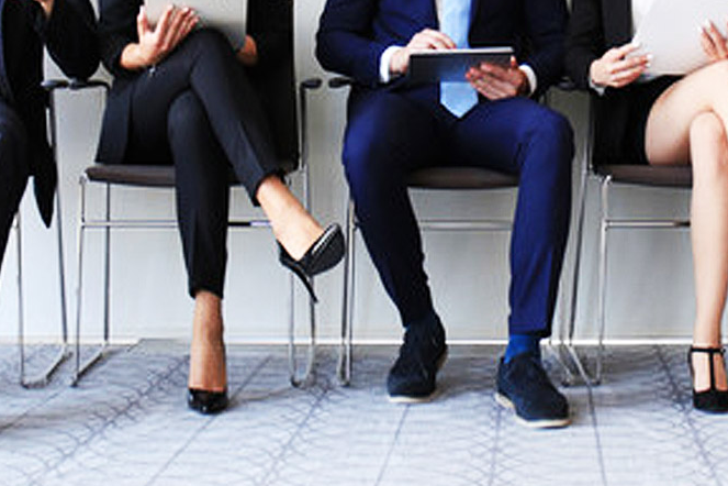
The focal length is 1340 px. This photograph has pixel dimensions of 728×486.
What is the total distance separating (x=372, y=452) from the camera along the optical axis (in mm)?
2524

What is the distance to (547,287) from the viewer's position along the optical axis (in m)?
2.81

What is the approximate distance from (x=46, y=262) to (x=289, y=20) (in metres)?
1.00

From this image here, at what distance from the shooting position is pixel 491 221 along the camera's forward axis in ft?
11.5

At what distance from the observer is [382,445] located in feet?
8.43

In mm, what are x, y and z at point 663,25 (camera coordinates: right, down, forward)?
(650, -470, 2895)

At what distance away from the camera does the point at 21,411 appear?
288cm

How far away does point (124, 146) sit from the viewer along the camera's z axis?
3103 millimetres

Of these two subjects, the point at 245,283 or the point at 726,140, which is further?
the point at 245,283

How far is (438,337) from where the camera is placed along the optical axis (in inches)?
118

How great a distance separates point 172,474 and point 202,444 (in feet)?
0.67

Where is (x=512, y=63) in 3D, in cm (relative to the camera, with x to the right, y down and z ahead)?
(33, -40, 302)

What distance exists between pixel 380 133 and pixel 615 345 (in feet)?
3.45

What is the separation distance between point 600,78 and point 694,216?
389 mm

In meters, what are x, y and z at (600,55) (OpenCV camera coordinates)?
(0.57, -0.45, 3.23)

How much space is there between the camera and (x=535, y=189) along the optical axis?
2.84 m

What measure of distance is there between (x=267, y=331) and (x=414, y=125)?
0.95 m

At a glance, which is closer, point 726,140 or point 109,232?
point 726,140

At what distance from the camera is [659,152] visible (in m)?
3.10

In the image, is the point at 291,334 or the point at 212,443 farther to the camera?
the point at 291,334

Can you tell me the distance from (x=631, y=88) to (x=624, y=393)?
0.74 metres
